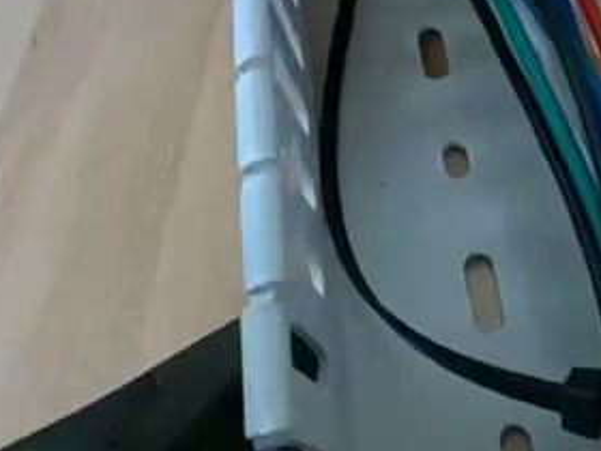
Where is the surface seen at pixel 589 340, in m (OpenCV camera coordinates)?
(0.047, 0.019, 0.109)

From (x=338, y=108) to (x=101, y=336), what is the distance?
0.063 metres

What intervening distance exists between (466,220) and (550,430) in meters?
0.038

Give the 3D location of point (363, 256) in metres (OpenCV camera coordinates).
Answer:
(0.012, 0.006, 0.126)

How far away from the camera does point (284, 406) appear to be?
79 mm

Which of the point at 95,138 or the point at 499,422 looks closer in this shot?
the point at 499,422

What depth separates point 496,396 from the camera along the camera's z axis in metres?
0.111

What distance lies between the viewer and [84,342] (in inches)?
5.66

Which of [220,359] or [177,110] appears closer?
[220,359]

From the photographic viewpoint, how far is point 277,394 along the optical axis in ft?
0.258

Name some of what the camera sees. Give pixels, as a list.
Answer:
- thin dark ziptie [593, 402]

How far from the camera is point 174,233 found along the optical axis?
0.147 m

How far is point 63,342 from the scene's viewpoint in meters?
0.145

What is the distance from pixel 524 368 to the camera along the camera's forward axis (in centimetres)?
11.1

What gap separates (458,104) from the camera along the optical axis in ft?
0.431

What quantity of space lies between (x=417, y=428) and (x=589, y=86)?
0.060 metres

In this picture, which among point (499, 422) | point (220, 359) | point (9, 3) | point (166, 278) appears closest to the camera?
point (220, 359)
